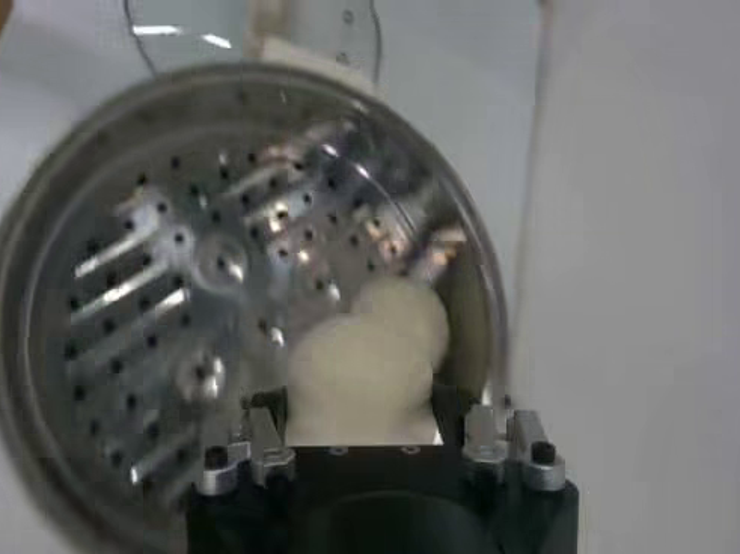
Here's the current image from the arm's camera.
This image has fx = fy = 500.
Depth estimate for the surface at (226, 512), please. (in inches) 5.3 in
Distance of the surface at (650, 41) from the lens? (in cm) 56.4 cm
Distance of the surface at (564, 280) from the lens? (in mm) 581 mm
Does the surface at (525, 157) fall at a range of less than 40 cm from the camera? nope
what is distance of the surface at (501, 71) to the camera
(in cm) 66.7 cm
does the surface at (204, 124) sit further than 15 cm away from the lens yep
